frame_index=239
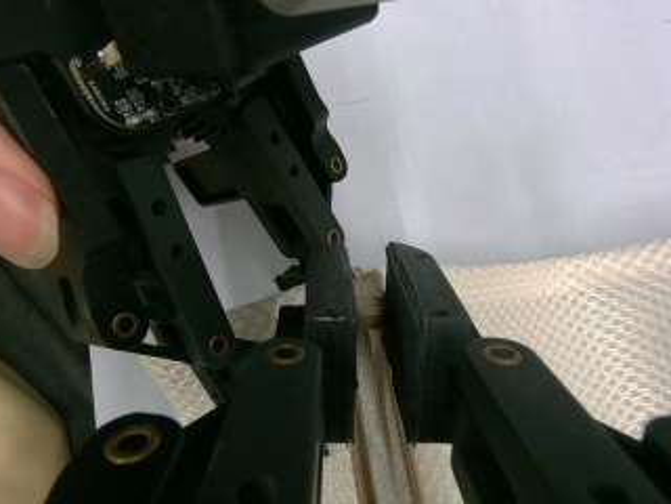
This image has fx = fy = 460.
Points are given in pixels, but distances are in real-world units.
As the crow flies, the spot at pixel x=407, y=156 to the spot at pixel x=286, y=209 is 69 millimeters.
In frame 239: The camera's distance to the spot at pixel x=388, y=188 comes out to 183 millimeters.
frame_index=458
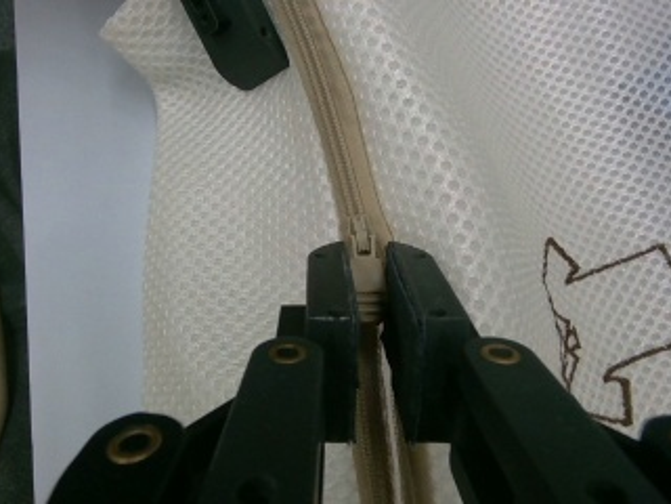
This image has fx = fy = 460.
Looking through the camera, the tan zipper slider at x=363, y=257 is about 101 millimeters away.
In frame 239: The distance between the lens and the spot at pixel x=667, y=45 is 198 millimeters.
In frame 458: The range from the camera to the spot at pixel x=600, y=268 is 166 millimeters.
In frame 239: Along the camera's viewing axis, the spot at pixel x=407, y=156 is 185 millimeters out.
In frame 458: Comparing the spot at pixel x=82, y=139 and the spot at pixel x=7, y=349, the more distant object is the spot at pixel x=7, y=349.
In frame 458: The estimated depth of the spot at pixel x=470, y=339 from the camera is 73 millimeters.
